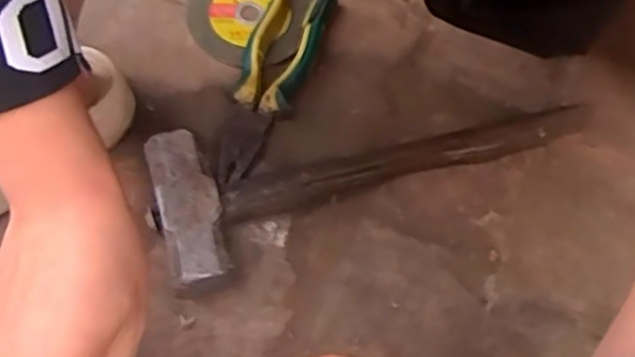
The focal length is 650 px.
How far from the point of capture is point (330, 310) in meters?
0.441

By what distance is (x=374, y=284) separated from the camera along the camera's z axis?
44.6 centimetres

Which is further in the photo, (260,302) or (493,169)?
(493,169)

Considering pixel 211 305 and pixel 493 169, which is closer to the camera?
pixel 211 305

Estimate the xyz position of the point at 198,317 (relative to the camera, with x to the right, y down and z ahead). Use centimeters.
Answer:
(-7.8, 9.1, 42.8)

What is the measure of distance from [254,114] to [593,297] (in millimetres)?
276

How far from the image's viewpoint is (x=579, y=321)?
44.3 cm

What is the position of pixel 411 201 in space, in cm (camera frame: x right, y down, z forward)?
(6.9, 1.7, 47.7)

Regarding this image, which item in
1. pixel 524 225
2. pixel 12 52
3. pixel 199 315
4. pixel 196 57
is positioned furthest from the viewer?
pixel 196 57

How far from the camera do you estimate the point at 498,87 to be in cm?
53.0

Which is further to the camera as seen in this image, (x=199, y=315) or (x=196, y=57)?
(x=196, y=57)

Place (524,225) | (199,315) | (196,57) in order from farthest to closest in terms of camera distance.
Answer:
(196,57), (524,225), (199,315)

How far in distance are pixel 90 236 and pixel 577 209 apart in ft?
1.146

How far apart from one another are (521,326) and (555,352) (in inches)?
1.04

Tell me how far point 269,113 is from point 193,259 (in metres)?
0.137

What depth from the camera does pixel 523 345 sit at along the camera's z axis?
43.0cm

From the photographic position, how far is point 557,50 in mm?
411

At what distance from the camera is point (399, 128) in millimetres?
506

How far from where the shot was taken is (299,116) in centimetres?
50.4

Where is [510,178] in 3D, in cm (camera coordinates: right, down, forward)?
(14.5, 0.0, 48.9)

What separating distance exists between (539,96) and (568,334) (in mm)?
194

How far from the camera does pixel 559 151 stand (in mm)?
504

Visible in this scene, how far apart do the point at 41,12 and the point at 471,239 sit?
31.6cm
